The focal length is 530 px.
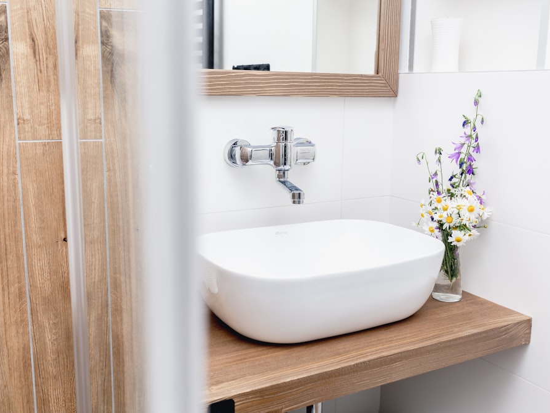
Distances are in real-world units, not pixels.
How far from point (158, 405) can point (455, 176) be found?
3.89 feet

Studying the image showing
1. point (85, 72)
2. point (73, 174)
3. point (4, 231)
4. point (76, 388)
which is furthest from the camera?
point (4, 231)

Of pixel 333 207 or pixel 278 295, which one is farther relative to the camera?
pixel 333 207

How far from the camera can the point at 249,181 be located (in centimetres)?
137

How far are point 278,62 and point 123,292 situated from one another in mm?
1121

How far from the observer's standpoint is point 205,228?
1.33 meters

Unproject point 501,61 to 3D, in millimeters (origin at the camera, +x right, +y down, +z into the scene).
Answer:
(579, -370, 1333)

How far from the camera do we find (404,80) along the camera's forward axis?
1.51 metres

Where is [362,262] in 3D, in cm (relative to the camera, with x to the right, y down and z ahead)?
(23, 15, 135)

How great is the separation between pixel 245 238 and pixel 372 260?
34 cm

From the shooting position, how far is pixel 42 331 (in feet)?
3.87

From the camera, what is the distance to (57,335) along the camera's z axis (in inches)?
47.2

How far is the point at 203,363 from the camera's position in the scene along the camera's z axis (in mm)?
201

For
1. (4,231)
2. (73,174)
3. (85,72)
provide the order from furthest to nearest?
(4,231) → (73,174) → (85,72)

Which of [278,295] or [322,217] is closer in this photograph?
[278,295]

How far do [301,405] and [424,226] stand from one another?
1.89ft

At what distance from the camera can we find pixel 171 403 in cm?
20

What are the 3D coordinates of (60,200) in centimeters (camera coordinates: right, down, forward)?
(-46, -1, 114)

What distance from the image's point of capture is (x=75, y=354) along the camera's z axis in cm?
75

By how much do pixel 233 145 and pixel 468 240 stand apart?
637mm

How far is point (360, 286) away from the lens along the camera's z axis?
1012 millimetres

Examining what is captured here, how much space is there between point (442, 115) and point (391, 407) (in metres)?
0.95

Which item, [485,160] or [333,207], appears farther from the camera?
[333,207]
